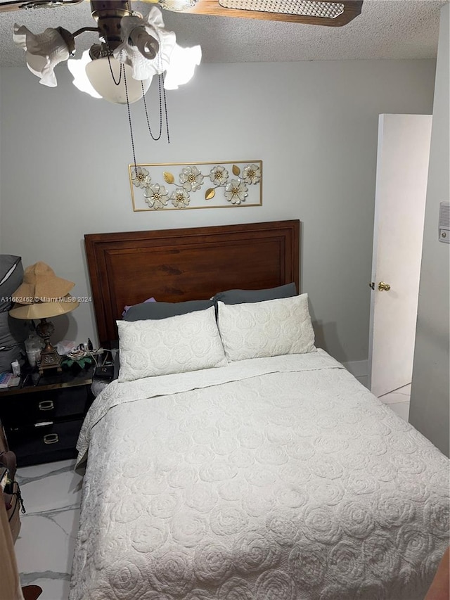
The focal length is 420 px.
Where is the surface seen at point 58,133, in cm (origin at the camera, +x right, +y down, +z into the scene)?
(-105, -105, 263)

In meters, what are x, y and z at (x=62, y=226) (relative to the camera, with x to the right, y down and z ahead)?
(-1.08, -0.49, 2.77)

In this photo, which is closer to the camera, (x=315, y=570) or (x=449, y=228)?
(x=315, y=570)

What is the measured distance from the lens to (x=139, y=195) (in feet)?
9.16

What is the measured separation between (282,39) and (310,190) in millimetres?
1006

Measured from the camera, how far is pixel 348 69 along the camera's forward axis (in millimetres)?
2818

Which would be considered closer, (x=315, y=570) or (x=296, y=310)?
(x=315, y=570)

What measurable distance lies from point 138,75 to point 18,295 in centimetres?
172

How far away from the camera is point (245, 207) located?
2.94 metres

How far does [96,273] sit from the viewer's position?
109 inches

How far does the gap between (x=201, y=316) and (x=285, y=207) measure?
3.49 ft

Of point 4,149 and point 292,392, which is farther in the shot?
point 4,149

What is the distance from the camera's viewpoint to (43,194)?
8.87ft

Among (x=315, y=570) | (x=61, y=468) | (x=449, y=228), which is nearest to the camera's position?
(x=315, y=570)

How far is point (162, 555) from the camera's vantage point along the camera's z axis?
4.40 ft

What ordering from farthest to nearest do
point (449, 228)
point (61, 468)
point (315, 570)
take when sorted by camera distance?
1. point (61, 468)
2. point (449, 228)
3. point (315, 570)

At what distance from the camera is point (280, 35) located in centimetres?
223

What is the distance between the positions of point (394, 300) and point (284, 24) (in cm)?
180

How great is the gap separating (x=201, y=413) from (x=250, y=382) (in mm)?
378

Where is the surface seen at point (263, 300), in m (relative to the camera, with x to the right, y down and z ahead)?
(0.26, 0.00, 2.79)

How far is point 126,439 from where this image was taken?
6.08ft

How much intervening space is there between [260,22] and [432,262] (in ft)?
4.93

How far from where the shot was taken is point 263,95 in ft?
9.12
